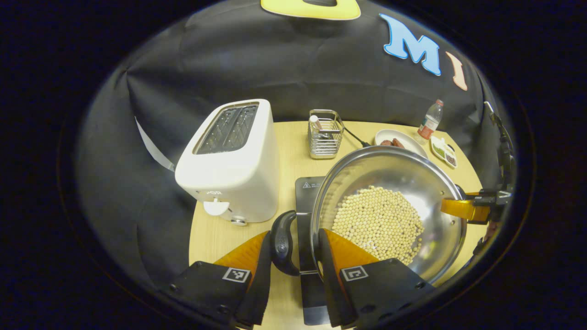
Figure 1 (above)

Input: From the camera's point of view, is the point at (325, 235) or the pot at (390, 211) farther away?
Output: the pot at (390, 211)
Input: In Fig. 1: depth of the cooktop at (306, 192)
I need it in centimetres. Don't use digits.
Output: twenty-six centimetres
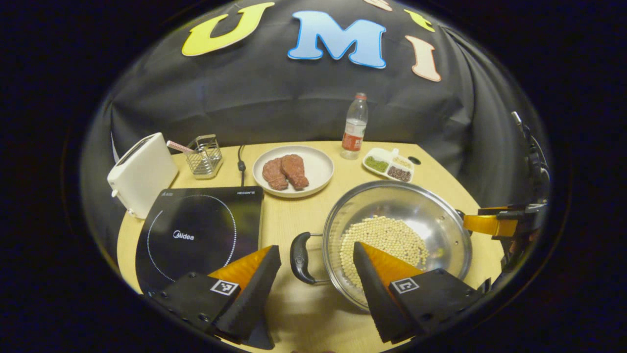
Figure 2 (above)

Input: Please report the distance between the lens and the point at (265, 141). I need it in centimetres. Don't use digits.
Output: fifty-five centimetres
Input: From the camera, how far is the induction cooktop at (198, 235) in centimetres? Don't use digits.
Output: eighteen centimetres
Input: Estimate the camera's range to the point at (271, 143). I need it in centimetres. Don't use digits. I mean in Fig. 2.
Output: fifty-five centimetres
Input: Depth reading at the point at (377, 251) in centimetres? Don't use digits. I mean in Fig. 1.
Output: fifteen centimetres
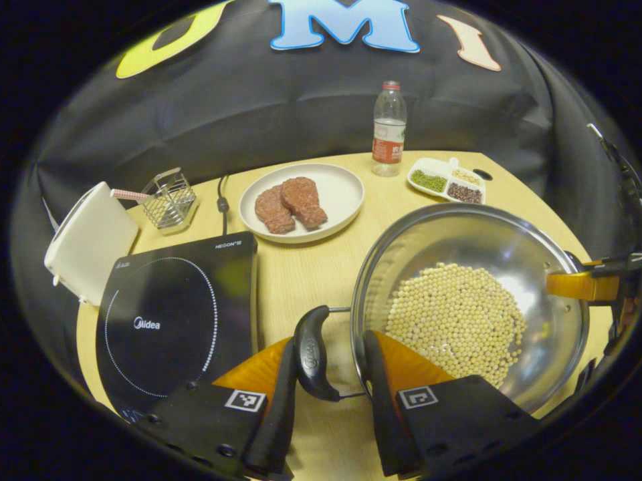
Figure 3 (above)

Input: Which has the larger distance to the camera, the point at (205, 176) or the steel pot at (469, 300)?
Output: the point at (205, 176)
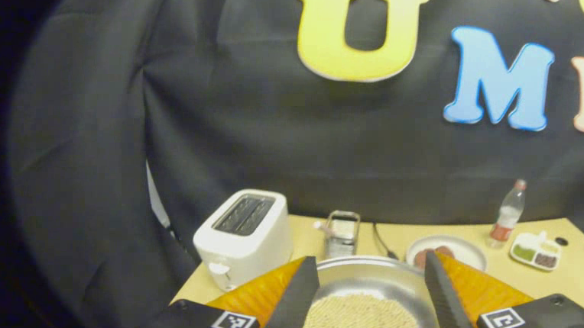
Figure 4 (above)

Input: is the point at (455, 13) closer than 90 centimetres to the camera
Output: yes
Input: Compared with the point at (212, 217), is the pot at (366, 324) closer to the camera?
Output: yes
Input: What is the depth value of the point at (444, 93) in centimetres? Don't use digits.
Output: forty-seven centimetres
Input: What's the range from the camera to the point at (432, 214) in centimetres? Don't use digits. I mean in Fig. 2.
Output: twenty-four centimetres
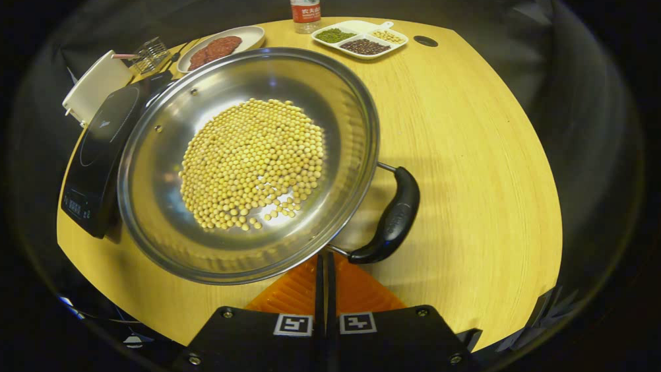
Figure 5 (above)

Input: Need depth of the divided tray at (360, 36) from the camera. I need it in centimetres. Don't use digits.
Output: thirty centimetres
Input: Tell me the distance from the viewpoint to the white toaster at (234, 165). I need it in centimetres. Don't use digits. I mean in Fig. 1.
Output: fifteen centimetres
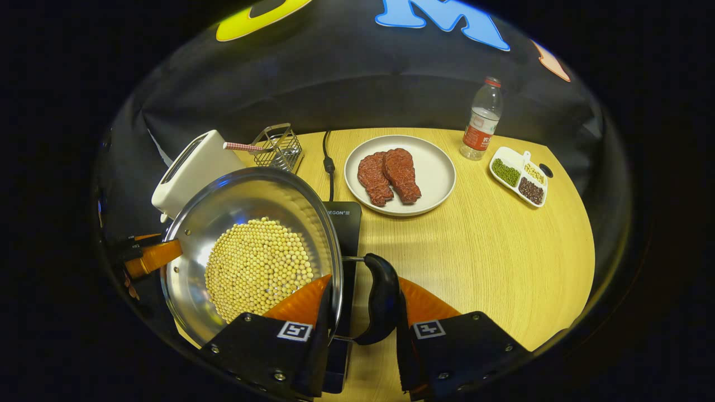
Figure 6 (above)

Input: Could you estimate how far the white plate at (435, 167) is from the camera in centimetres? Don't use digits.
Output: thirty-two centimetres
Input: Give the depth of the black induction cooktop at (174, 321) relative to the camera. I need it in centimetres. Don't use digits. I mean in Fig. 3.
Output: seventeen centimetres
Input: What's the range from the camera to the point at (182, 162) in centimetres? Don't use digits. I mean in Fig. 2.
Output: forty-four centimetres
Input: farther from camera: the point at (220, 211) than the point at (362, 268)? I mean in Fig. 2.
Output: yes
